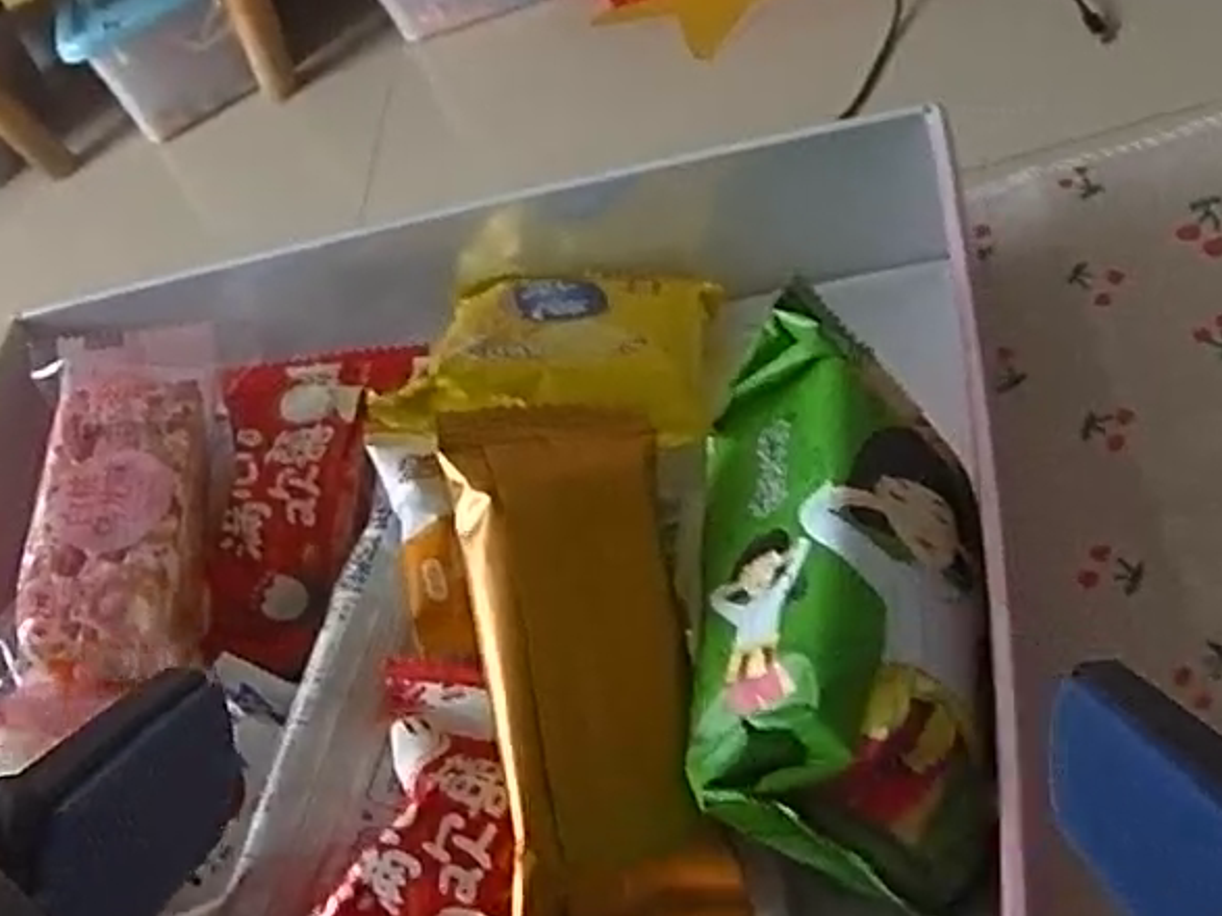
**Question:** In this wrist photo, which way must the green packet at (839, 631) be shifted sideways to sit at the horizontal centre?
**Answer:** left

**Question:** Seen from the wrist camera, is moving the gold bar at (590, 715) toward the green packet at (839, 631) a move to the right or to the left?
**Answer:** right

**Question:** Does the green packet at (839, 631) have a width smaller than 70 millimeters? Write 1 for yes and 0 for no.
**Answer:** 1

